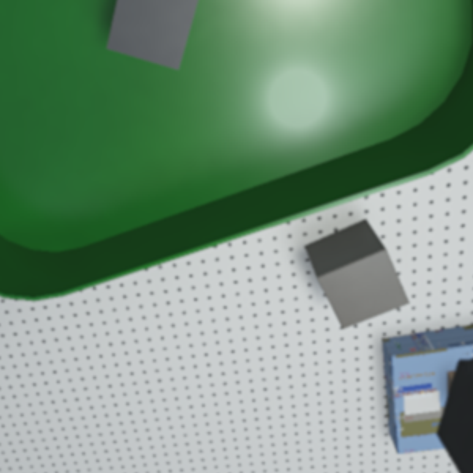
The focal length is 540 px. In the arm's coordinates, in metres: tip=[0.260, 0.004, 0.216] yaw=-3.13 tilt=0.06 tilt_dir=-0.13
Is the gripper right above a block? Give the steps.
Block: pixel (153, 13)
Spot straight below the gripper: (189, 89)
Offset right in the picture ≈ -0.017 m
Offset up in the picture ≈ 0.042 m
Picture right, in the arm's axes = (cos(yaw), sin(yaw)) = (cos(-3.13), sin(-3.13)) = (-1.000, -0.012)
Picture up, in the arm's axes = (-sin(yaw), cos(yaw)) = (0.012, -1.000)
Move = offset right * picture right + offset up * picture up = -0.017 * (-1.000, -0.012) + 0.042 * (0.012, -1.000) = (0.018, -0.042) m
New position = tip + move = (0.260, 0.004) + (0.018, -0.042) = (0.278, -0.038) m
Distance to move = sqrt(0.018^2 + (-0.042)^2) = 0.046 m
Lined up (within 0.02 m)? 0.046 >= 0.02, so no
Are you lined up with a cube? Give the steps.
Cube: pixel (357, 273)
Spot straight below the gripper: (189, 89)
Offset right in the picture ≈ 0.098 m
Offset up in the picture ≈ -0.097 m
Picture right, in the arm's axes = (cos(yaw), sin(yaw)) = (cos(-3.13), sin(-3.13)) = (-1.000, -0.012)
Picture up, in the arm's axes = (-sin(yaw), cos(yaw)) = (0.012, -1.000)
Move = offset right * picture right + offset up * picture up = 0.098 * (-1.000, -0.012) + (-0.097) * (0.012, -1.000) = (-0.099, 0.096) m
New position = tip + move = (0.260, 0.004) + (-0.099, 0.096) = (0.161, 0.100) m
Distance to move = sqrt((-0.099)^2 + 0.096^2) = 0.138 m
Lined up (within 0.02 m)? 0.138 >= 0.02, so no
